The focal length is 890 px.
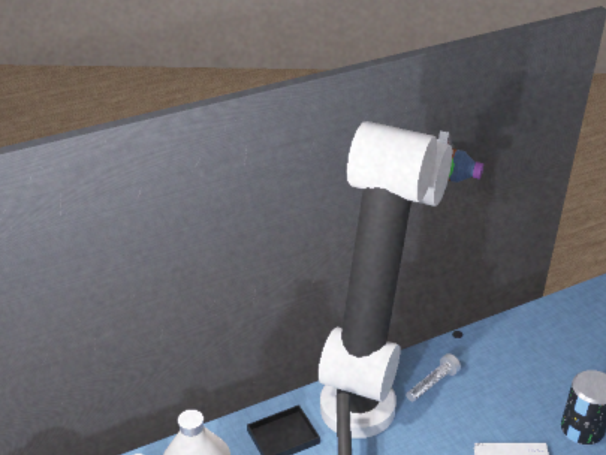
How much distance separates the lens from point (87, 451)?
1855mm

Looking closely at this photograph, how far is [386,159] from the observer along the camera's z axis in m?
1.274

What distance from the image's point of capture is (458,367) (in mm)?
1550

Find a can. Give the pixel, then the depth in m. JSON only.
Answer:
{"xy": [588, 407], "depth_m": 1.382}

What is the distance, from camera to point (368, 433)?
1.448m

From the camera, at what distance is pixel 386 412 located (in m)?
1.456

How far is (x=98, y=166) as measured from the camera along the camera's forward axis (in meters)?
1.499

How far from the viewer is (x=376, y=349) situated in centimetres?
139.2

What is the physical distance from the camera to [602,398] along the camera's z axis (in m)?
1.374
